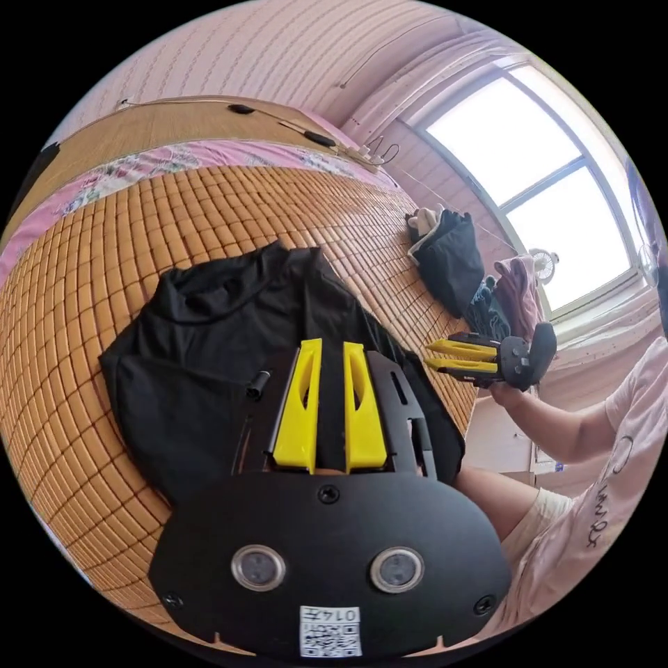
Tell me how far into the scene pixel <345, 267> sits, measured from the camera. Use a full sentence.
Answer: The image puts pixel <345, 267> at a depth of 41.6 centimetres.
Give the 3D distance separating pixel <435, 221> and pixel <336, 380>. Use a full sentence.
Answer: The vector from pixel <435, 221> to pixel <336, 380> has a length of 71.3 centimetres.
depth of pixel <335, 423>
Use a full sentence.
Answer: From the viewpoint of this photo, pixel <335, 423> is 27.1 centimetres away.
